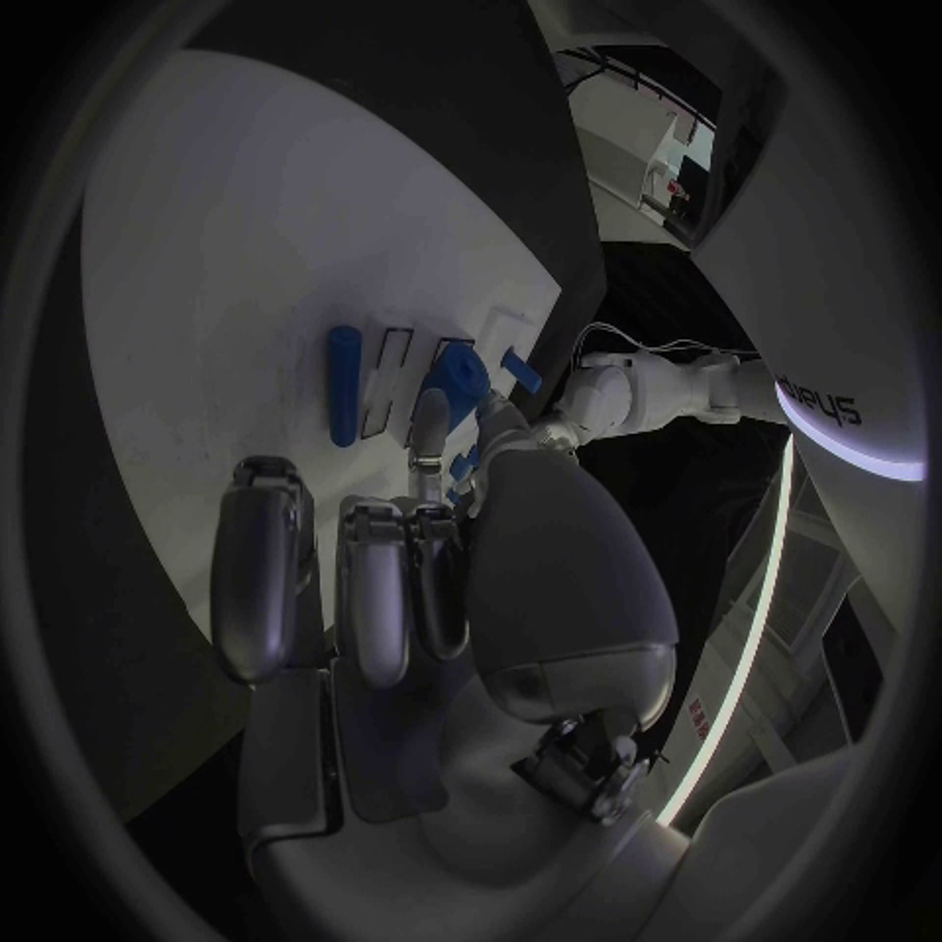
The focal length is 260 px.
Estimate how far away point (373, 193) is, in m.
0.077
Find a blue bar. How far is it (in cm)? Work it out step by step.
Location: (346, 385)
Endpoints: (344, 324), (344, 446)
Size in pixels = 446 - 324 = 122 px
True size ≈ 5.1 cm
Depth = focal length × true size / size in pixels = 260 × 5.1 / 122 = 10.9 cm
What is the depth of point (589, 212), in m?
0.234
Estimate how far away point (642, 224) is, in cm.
100.1
